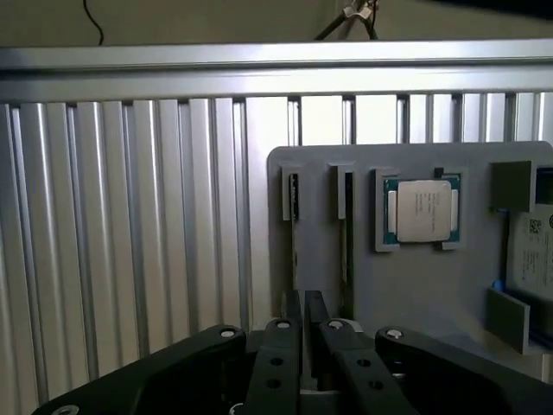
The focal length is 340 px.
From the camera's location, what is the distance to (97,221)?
9.86 inches

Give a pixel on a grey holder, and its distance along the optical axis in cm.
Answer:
[432,286], 25.3 cm

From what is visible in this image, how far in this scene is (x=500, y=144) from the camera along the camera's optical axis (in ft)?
0.805

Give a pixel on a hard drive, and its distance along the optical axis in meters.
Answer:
(531, 254), 0.221 meters

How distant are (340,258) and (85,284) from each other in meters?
0.192

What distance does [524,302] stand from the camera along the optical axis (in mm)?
230

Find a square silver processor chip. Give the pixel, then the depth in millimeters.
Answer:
[422,212], 232 millimeters

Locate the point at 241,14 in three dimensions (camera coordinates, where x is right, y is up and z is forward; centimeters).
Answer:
(-10.5, 60.7, 103.8)

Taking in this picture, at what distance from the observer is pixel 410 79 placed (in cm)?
24.7

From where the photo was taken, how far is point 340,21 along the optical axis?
2.424 ft

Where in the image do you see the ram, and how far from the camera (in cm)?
(294,232), 22.8 cm

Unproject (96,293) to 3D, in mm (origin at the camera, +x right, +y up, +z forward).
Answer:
(-135, -62, 254)

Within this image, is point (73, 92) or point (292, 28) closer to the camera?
point (73, 92)

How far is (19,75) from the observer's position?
0.799ft

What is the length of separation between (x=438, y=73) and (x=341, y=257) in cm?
15.2

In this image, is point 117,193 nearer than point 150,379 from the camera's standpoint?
No

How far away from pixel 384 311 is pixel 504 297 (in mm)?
82

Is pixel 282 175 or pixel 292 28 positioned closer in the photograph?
pixel 282 175

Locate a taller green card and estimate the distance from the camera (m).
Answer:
(347, 234), 0.229 m

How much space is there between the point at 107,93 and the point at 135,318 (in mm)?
167

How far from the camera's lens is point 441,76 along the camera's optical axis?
247 mm

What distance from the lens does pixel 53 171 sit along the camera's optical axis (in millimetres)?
247
